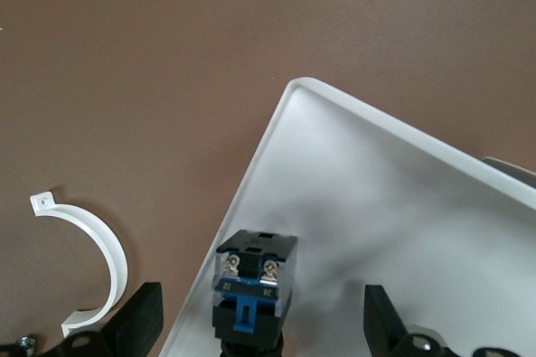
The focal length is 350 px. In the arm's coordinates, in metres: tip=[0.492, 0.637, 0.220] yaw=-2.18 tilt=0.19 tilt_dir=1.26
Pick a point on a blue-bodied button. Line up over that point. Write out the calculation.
Blue-bodied button: pixel (251, 288)
Spot straight below the gripper: (266, 294)
Gap right in the picture: about -0.001 m
Gap up in the picture: about 0.014 m
Picture right, in the arm's axes = (cos(yaw), sin(yaw)) = (cos(-2.18), sin(-2.18)) = (-0.572, -0.820)
Picture up, in the arm's axes = (-sin(yaw), cos(yaw)) = (0.820, -0.572)
Move = gap right * picture right + gap up * picture up = -0.001 * (-0.572, -0.820) + 0.014 * (0.820, -0.572) = (0.012, -0.007) m
Target = tip + move = (0.492, 0.637) + (0.012, -0.007) = (0.504, 0.630) m
Length of the move = sqrt(0.012^2 + (-0.007)^2) = 0.014 m
Lined up to begin with (within 0.02 m)? 0.014 < 0.02, so yes
